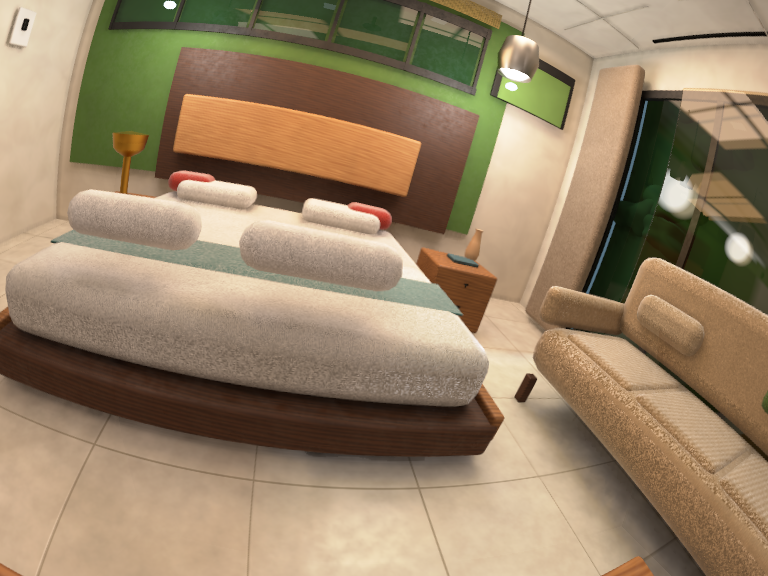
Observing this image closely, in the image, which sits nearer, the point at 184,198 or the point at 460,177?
the point at 184,198

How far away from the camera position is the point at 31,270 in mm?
811

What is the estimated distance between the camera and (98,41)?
6.140 feet

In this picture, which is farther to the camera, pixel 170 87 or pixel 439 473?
pixel 170 87

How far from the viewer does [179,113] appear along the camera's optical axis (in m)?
2.35

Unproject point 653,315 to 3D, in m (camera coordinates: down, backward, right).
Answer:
(0.155, -1.572, 1.515)

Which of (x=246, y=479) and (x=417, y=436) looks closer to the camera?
(x=246, y=479)

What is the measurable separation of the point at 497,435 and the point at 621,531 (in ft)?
2.61

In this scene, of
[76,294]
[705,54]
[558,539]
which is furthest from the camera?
[705,54]

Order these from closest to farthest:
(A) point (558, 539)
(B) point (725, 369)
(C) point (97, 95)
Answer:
(A) point (558, 539), (B) point (725, 369), (C) point (97, 95)

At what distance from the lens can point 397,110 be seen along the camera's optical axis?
2713mm

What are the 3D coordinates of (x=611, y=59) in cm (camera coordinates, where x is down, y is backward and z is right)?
(-236.4, -256.1, 235.4)

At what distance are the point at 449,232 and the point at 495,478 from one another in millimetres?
2442

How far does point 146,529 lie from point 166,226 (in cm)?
92.7

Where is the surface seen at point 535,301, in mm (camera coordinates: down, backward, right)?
(131, -3188, 1464)

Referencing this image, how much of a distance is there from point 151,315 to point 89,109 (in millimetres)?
2864

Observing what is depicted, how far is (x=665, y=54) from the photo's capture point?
190.0cm

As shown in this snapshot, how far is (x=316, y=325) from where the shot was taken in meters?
1.12

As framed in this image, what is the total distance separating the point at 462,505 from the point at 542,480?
1.505 feet

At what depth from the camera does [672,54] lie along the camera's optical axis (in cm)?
182.6

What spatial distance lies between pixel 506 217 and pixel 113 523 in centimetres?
367.3

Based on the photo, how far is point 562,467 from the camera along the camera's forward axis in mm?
1402

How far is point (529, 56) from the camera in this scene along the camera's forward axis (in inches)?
76.79
